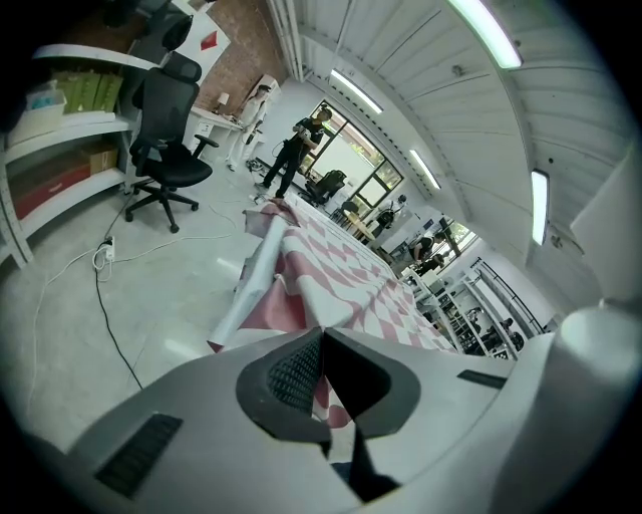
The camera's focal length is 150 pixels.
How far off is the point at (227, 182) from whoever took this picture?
2.11m.

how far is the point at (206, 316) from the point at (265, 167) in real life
4.78m.

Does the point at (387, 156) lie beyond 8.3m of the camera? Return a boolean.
False

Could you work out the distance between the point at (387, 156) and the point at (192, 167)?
5.69m.

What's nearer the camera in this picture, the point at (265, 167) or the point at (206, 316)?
The point at (206, 316).

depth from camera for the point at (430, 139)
2.31m.

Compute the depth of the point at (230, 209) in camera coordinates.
1.73m.

